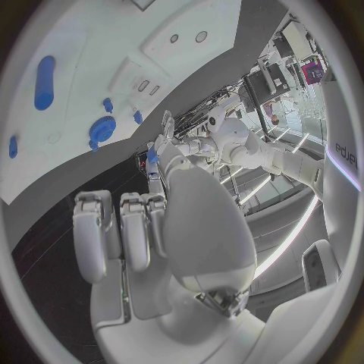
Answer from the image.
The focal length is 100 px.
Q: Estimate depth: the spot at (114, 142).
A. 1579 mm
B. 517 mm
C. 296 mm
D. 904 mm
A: C
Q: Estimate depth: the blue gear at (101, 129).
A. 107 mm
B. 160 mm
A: B
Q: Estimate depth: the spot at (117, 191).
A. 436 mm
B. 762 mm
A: B
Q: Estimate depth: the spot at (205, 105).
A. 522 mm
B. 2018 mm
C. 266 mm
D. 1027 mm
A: A
